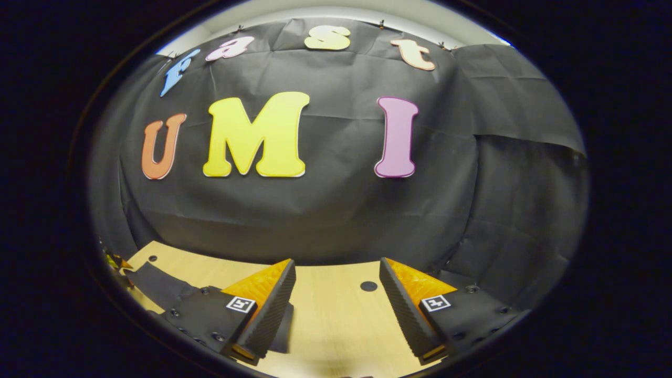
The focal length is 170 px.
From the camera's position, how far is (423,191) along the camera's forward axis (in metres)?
0.61

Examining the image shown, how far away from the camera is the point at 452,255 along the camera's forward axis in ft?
2.36

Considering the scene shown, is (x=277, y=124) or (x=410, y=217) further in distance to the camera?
(x=410, y=217)

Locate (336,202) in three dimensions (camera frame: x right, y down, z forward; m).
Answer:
(0.001, 0.035, 0.555)

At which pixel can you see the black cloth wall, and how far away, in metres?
(336, 220), 0.574 metres

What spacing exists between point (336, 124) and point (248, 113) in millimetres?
309

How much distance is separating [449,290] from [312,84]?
26.12 inches

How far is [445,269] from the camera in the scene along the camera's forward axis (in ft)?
2.44

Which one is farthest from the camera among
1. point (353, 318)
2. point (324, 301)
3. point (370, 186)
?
point (370, 186)

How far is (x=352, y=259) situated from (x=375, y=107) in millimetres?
658

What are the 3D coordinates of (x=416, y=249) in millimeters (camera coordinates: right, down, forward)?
(365, 292, 672)

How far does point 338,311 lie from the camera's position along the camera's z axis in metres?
0.37

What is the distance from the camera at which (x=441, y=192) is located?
62.1cm

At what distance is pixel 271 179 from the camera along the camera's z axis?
506 mm

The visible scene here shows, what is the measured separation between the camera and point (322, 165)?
52.3 centimetres

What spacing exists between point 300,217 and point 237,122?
0.43 metres

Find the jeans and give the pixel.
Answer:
(157, 283)

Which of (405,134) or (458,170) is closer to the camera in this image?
(405,134)

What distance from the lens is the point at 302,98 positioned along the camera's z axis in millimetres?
474
